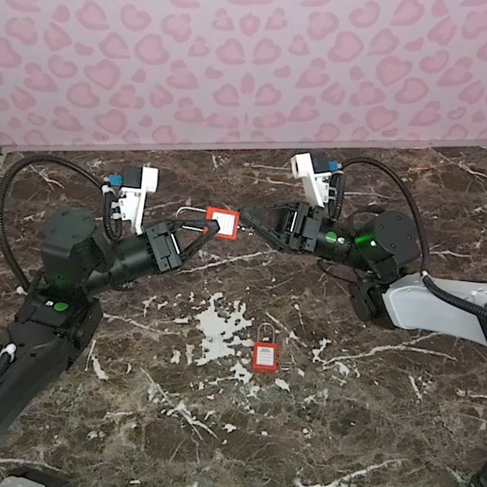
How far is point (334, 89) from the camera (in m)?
1.155
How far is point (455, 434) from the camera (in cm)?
83.3
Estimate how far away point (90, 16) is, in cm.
101.7
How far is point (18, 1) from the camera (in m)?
0.993
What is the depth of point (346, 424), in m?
0.844
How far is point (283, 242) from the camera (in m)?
0.704
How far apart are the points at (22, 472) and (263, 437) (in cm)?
35.4
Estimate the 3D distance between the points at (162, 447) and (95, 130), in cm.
70.4
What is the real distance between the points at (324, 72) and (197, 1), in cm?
30.5
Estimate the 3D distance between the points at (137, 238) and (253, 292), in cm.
37.7
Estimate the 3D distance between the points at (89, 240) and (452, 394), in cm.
65.2
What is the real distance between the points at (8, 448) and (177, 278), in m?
0.387
